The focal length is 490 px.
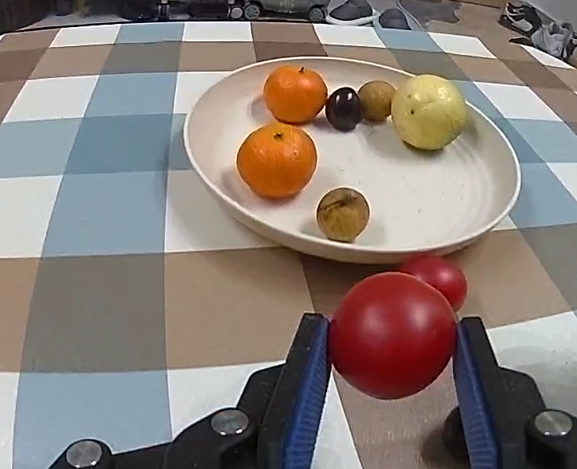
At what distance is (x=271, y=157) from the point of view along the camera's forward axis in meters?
0.298

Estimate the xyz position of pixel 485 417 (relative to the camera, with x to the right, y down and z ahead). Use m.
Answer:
(0.034, 0.033, 0.078)

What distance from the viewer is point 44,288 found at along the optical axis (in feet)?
0.842

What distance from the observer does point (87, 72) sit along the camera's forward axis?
0.442 m

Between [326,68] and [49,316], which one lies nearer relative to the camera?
[49,316]

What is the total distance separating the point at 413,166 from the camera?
363mm

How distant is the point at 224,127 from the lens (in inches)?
14.45

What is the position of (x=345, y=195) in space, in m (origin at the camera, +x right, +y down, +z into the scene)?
(0.033, -0.023, 0.282)

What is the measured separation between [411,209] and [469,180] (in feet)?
0.223

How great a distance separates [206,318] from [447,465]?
0.462 feet

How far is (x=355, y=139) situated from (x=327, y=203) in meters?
0.123

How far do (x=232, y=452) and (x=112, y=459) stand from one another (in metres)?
0.021

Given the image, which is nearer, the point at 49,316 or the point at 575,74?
the point at 49,316

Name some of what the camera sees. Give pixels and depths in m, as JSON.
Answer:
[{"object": "cream plate", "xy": [469, 197], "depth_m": 0.340}, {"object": "dark plum", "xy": [344, 107], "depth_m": 0.377}, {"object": "red tomato", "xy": [394, 337], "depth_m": 0.107}]

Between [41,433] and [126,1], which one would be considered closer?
[41,433]

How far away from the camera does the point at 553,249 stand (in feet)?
1.027

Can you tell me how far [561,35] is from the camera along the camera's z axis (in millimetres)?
2112

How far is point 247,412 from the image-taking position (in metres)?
0.089
